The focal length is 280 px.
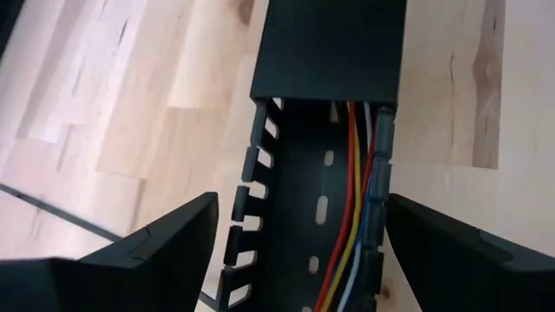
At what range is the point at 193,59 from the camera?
17.5 cm

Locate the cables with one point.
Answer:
[355,216]

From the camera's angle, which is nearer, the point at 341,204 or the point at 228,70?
the point at 341,204

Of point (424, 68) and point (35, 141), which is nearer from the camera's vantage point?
point (424, 68)

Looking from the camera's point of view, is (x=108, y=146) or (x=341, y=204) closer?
(x=341, y=204)

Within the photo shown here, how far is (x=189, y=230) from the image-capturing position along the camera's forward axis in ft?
0.255

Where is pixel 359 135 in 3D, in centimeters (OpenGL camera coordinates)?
(3.6, 1.0, -12.7)

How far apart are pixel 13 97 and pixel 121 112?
112 mm

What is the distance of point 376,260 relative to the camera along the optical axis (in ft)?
0.275

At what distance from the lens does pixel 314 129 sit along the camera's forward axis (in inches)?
5.32

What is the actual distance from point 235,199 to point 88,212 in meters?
0.118

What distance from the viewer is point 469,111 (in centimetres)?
12.3

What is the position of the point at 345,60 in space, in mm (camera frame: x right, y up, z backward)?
(23, 34, -97)

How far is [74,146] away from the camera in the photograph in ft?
0.612

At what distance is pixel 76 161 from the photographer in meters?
0.183

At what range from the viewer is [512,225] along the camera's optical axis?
0.109 m

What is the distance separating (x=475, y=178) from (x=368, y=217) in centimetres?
6.2

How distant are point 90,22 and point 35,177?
0.121m
